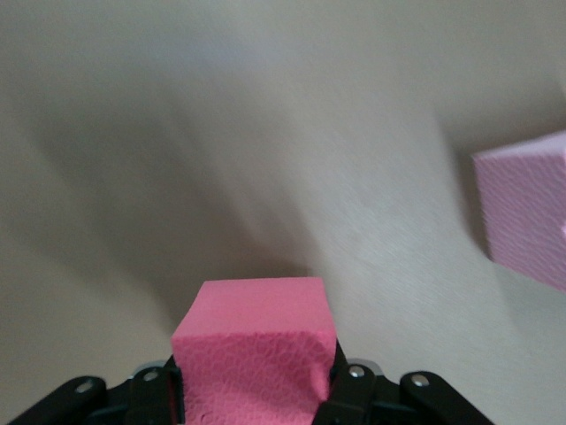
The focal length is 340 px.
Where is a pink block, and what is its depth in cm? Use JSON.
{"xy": [254, 341], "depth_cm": 11.5}
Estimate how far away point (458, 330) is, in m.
0.19
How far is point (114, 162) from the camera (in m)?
0.17
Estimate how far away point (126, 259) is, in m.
0.18
